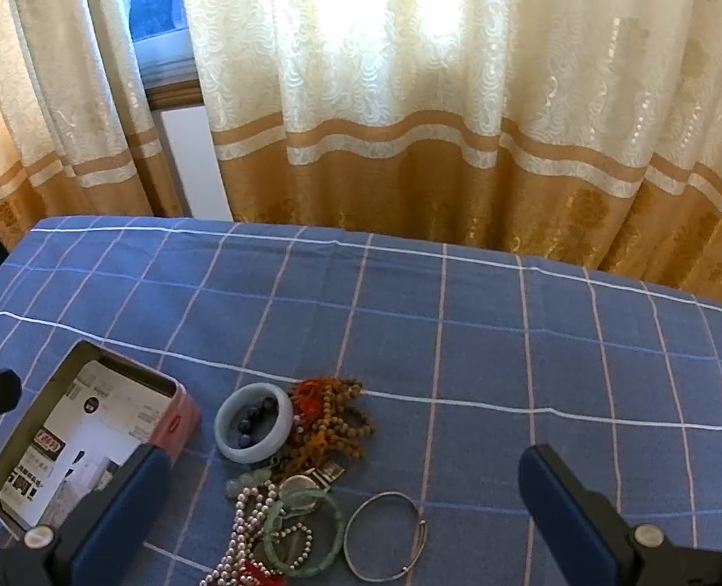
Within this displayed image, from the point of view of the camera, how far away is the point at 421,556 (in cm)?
25.9

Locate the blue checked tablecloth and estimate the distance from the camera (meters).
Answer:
(490, 341), 0.394 meters

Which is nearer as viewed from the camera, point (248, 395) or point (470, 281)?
point (248, 395)

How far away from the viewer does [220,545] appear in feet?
0.864

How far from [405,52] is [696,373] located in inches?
25.10

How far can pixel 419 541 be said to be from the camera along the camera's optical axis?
0.267 metres

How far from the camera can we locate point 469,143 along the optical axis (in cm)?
70.6

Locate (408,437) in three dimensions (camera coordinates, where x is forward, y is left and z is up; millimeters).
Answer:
(328, -40, -118)

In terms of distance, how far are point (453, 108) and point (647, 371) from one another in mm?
579

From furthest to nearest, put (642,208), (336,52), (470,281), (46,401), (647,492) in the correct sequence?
(642,208)
(336,52)
(470,281)
(46,401)
(647,492)

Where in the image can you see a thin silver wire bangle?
(385,534)

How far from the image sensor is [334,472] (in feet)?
1.003

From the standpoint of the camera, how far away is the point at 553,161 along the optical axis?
681 mm

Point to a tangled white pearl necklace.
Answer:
[233, 551]

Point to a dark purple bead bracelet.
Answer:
(254, 411)

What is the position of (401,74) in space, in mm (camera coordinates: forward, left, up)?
(644, -73, 374)

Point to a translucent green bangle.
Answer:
(303, 534)

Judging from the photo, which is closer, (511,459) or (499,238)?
(511,459)

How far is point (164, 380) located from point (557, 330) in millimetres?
380

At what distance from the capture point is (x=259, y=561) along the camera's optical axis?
25.5 centimetres

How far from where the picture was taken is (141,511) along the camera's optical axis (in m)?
0.078

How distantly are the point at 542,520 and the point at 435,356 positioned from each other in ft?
0.979
